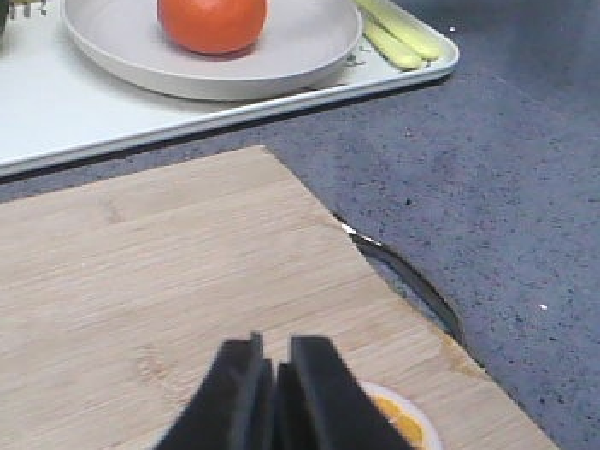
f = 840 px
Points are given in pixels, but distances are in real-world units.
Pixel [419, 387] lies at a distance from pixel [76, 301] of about 14.3 centimeters.
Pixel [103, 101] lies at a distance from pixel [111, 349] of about 21.3 centimeters.
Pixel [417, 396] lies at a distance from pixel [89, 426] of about 12.4 centimeters.
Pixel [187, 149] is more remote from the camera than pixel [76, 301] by 12.5 centimeters.
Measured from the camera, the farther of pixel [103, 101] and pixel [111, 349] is pixel [103, 101].
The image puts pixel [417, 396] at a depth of 32.7 centimeters.
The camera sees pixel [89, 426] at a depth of 29.8 centimeters.
